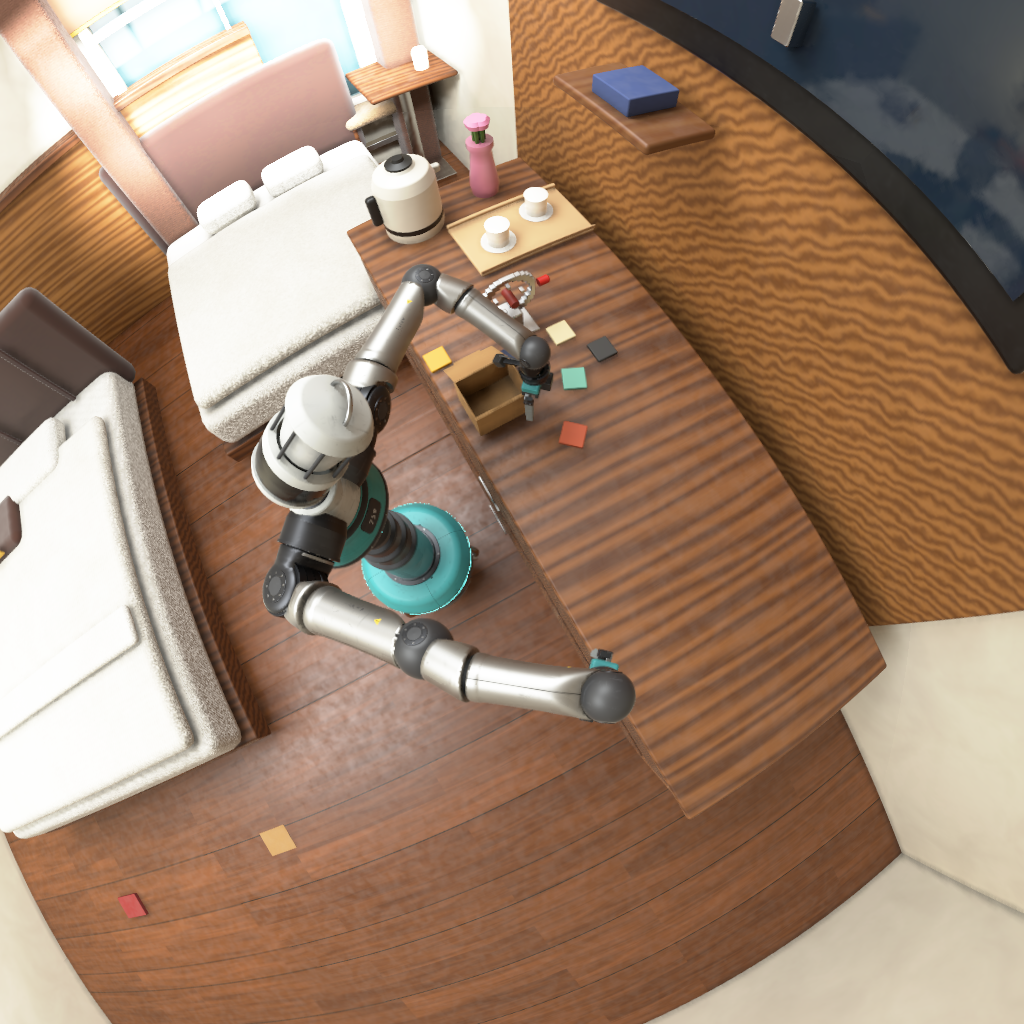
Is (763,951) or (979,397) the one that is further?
(763,951)

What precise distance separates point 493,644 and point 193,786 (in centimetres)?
156.3

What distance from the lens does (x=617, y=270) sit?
1.402 metres

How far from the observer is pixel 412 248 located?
145.9 cm

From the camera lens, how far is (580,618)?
46.42 inches

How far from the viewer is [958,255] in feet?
1.710

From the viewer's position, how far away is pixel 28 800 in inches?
50.55

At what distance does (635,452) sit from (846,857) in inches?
81.62

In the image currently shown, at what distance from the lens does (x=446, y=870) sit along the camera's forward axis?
66.61 inches

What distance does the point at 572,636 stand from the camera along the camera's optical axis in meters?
1.567

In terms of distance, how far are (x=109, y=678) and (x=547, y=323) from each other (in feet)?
6.336

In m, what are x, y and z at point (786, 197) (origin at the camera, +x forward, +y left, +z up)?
(0.826, -0.570, 0.653)

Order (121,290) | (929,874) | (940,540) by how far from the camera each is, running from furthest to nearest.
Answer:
(121,290) > (929,874) > (940,540)

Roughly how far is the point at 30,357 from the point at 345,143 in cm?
185.9

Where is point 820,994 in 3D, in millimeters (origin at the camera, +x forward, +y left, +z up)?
(1092, -1187, -1856)

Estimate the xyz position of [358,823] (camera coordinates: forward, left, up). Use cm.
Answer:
(175.0, 61.7, -125.2)

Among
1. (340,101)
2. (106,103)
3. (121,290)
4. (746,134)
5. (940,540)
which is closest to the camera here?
(746,134)

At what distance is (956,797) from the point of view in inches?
43.21

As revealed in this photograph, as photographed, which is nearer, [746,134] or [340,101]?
[746,134]

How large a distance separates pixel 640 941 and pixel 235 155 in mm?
4026

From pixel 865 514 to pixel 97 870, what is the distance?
3762 mm

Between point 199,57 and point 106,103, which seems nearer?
point 106,103

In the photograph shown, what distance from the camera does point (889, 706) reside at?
1388 mm
